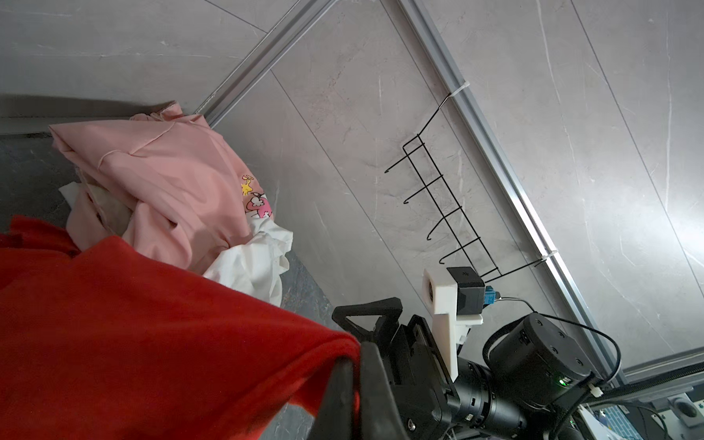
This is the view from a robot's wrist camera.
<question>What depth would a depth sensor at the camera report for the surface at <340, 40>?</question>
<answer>about 519 mm</answer>
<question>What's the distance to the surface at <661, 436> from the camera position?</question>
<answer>about 566 mm</answer>
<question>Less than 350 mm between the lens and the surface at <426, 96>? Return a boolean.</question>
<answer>false</answer>
